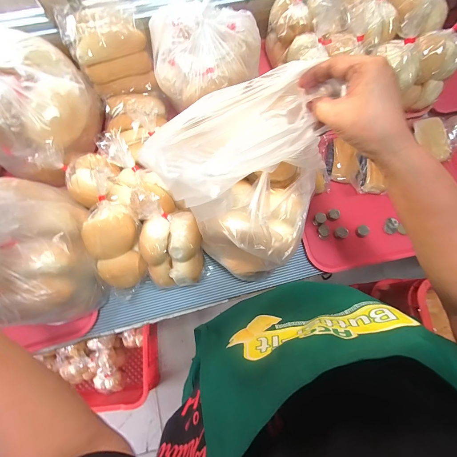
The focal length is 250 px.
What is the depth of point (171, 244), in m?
0.409
